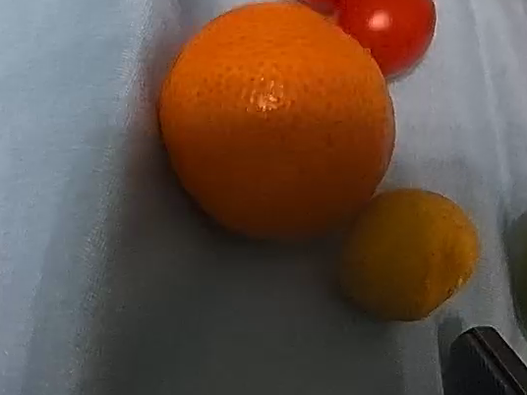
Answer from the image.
Prompt: Which is narrower when measured in real life, the small yellow-orange fruit at (408, 253) or the big orange at (273, 119)?
[A] the big orange
[B] the small yellow-orange fruit
Response: B

Prompt: In the wrist camera image, does the small yellow-orange fruit at (408, 253) need to be moved right or left to be at the big orange at (273, 119)?
[A] right
[B] left
Response: B

Prompt: With the big orange at (273, 119) as the fixed target, is the small yellow-orange fruit at (408, 253) moved down or up in the image?
[A] down
[B] up
Response: B

